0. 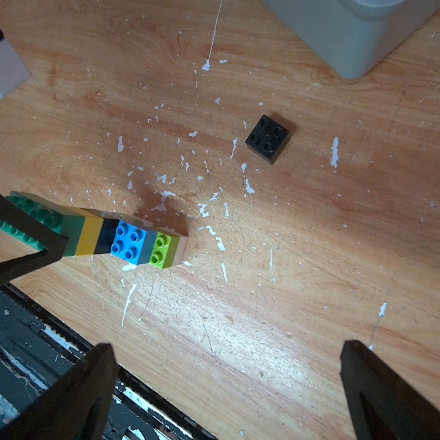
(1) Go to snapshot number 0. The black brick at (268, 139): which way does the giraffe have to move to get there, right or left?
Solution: right
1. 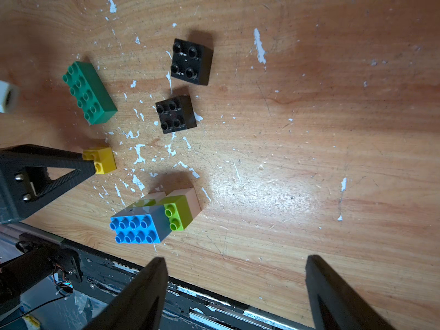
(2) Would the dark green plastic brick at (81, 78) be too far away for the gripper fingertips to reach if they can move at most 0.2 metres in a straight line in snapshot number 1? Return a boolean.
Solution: True
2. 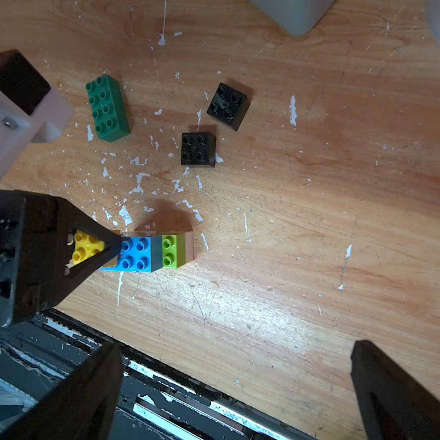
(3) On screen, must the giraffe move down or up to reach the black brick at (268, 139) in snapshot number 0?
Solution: up
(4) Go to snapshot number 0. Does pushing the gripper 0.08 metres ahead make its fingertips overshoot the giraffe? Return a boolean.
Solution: False
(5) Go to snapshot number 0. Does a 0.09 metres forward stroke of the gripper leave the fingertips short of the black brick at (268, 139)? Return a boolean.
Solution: True
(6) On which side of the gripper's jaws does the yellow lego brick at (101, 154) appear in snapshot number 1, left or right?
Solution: left
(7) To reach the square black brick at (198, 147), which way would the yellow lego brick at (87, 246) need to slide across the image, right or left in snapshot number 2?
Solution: right
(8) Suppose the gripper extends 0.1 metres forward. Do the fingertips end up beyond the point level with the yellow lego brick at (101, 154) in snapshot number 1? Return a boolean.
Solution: False
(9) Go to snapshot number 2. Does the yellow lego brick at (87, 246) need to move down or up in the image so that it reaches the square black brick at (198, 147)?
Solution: up
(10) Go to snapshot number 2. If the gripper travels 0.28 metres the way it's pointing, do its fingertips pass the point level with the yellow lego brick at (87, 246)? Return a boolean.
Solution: True
